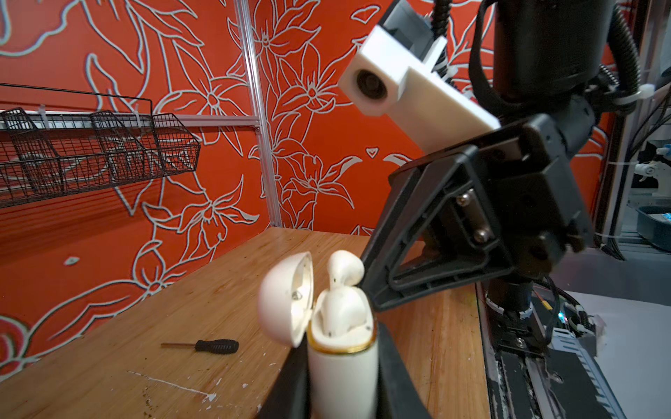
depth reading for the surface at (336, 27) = 72 cm
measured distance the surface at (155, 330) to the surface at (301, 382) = 56 cm
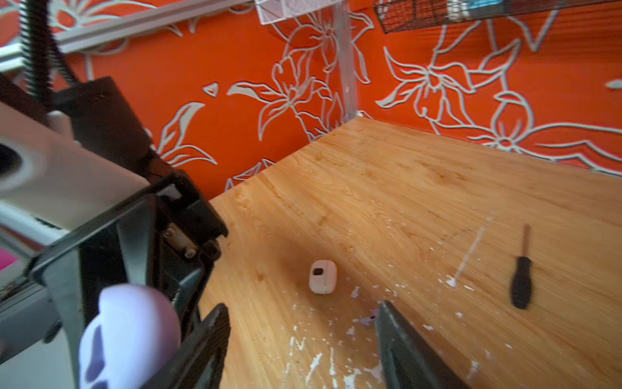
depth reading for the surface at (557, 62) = 40 cm
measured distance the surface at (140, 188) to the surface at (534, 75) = 68 cm
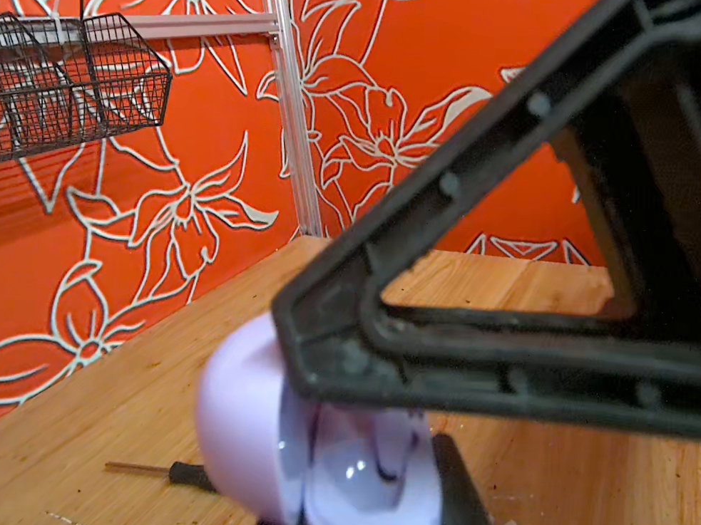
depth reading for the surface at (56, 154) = 61 cm
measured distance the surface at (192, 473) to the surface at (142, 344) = 28 cm
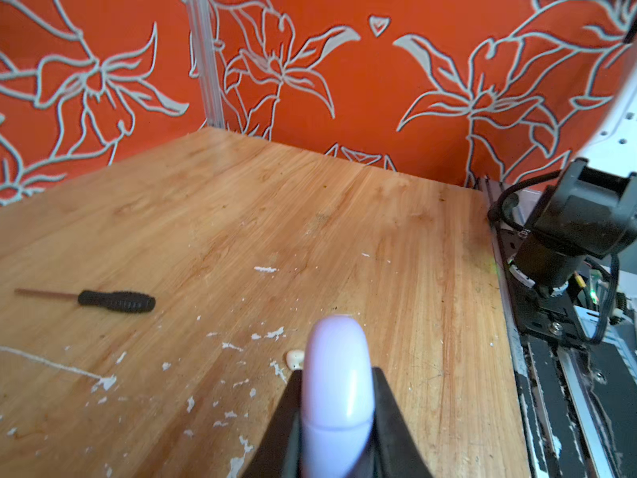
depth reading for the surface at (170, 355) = 27 cm
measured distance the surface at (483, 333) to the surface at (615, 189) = 19 cm
